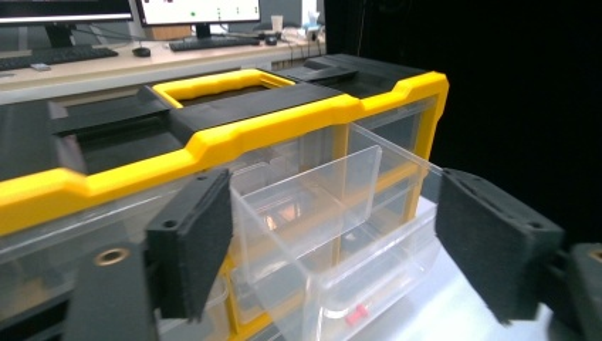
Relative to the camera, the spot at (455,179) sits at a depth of 3.6 inches.
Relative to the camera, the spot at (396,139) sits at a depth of 13.0 inches.
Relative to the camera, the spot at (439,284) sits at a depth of 18.4 inches.
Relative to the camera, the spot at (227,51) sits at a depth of 55.5 inches.
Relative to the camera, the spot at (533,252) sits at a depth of 2.6 inches.
